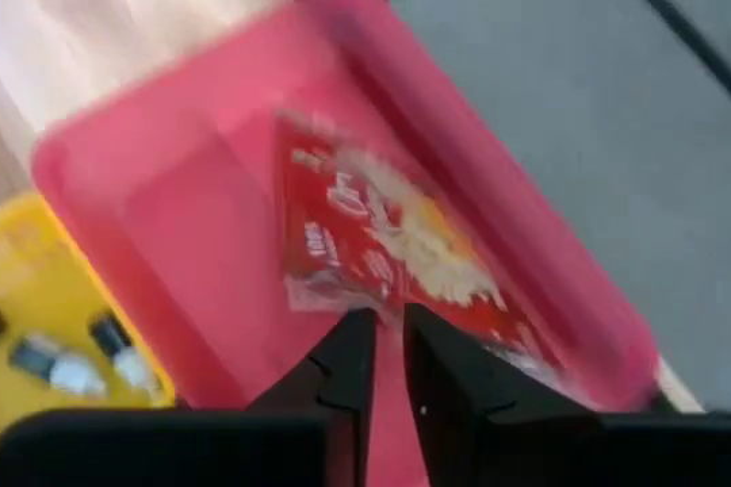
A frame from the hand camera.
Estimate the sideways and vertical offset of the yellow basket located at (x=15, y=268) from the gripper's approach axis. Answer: 174 millimetres left and 30 millimetres down
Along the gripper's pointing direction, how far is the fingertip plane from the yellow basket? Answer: 101 millimetres
